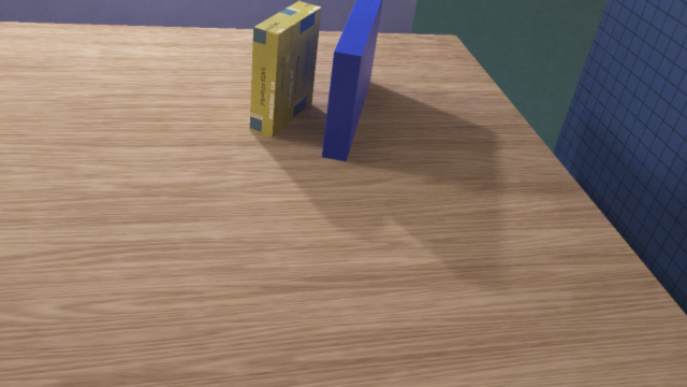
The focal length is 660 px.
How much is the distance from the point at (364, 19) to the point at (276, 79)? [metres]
0.125 m.
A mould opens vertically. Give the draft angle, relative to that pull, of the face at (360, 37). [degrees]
89 deg.
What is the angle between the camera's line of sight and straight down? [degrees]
54 deg.
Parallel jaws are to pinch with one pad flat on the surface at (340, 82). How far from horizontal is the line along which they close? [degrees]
0 deg.
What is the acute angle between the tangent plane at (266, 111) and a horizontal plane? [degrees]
90 deg.
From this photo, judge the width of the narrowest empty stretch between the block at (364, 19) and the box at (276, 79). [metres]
0.035 m.
